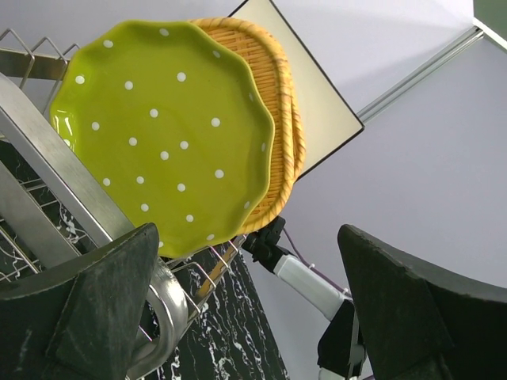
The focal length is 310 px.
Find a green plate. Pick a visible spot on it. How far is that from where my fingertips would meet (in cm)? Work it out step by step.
Where the fingertips would meet: at (250, 233), depth: about 14.9 cm
Green plate: at (159, 108), depth: about 26.2 cm
Ahead = object depth - fingertip depth = 26.2 - 14.9 = 11.3 cm
Right of the fingertips: about -7.9 cm
Down from the fingertips: about -9.1 cm
Total distance = sqrt(ahead^2 + right^2 + down^2) = sqrt(11.3^2 + (-7.9)^2 + (-9.1)^2) = 16.5 cm
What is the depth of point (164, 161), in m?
0.270
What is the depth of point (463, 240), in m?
0.757
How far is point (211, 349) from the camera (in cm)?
71.2
